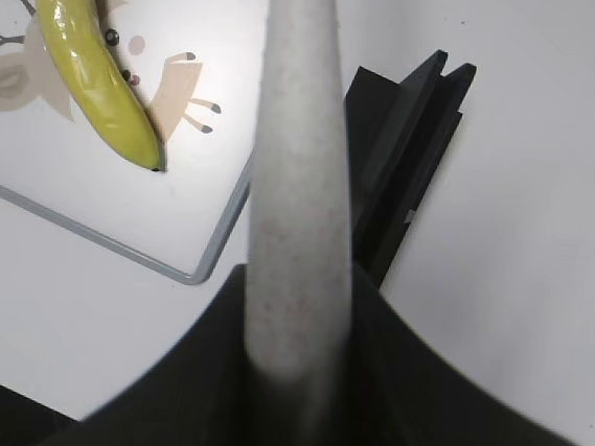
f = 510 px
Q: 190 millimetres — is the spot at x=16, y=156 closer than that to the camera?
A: No
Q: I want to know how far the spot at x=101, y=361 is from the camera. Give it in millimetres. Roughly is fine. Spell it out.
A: Three hundred eighty-four millimetres
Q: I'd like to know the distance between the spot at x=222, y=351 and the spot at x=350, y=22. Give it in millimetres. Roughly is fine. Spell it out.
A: Three hundred six millimetres
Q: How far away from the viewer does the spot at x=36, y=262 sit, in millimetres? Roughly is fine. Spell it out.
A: Three hundred seventy-five millimetres
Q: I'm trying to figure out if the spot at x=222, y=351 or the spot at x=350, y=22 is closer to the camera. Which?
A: The spot at x=222, y=351
